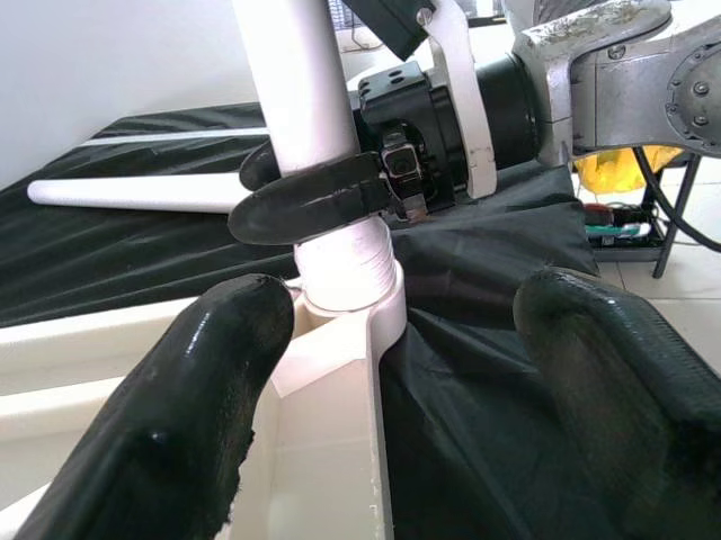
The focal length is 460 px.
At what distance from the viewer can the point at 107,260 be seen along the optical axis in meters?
0.469

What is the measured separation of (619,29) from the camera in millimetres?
161

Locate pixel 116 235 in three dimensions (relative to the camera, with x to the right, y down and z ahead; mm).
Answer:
(-276, -39, 504)

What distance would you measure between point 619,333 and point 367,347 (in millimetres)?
189

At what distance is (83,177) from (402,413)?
583mm

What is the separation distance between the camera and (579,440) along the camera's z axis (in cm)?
7.5

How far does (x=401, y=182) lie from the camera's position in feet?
0.597

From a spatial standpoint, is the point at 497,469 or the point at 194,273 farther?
the point at 194,273

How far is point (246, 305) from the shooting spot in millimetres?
83

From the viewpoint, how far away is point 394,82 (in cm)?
17.5

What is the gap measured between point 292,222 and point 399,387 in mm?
126

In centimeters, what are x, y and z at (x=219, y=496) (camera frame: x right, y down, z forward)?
(-2.1, 3.3, 6.5)

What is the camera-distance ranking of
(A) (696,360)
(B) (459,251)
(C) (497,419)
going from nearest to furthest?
(A) (696,360) → (C) (497,419) → (B) (459,251)

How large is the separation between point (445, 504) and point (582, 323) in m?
0.164

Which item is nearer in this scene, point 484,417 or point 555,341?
point 555,341

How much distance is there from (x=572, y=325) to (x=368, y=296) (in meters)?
0.183

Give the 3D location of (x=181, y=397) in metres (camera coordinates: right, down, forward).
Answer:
(-0.025, 0.017, 0.061)

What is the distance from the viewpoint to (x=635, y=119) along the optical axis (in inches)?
6.90

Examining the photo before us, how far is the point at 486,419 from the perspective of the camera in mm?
242

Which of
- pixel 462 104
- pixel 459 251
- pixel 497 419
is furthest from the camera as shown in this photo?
pixel 459 251

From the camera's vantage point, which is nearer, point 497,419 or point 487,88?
point 487,88

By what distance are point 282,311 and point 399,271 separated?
0.192 metres

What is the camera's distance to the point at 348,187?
188mm
